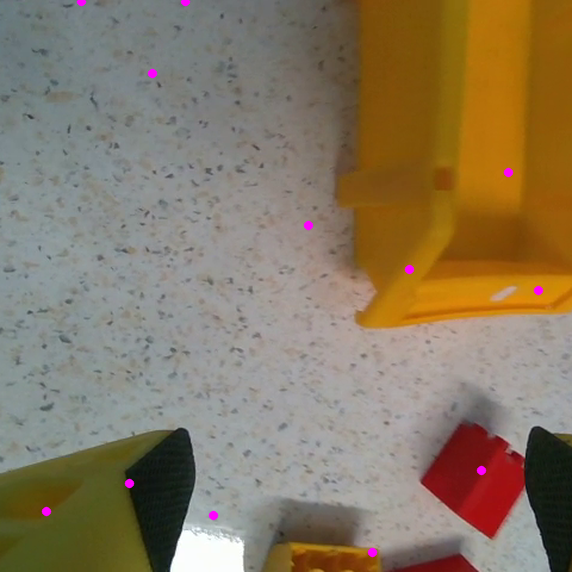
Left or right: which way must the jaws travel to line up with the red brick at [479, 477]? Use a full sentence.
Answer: Relative to the end effector, the red brick at [479, 477] falls on the right.
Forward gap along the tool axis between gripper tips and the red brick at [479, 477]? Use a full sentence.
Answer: Projected onto the approach axis, the distance from the fingertips to the red brick at [479, 477] comes to 0.090 m.
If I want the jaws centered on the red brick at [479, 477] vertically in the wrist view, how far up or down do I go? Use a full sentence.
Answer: To bring the jaws onto the red brick at [479, 477] vertically in the wrist view, the gripper should travel 0.111 m down.
